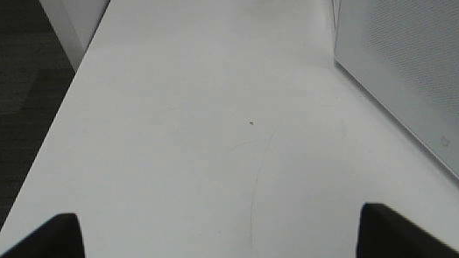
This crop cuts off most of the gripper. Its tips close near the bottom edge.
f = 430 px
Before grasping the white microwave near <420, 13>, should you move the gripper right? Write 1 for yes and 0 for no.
1

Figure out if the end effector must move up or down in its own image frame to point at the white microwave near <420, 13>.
up

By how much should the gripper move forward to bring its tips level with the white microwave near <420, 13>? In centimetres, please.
27.6 cm

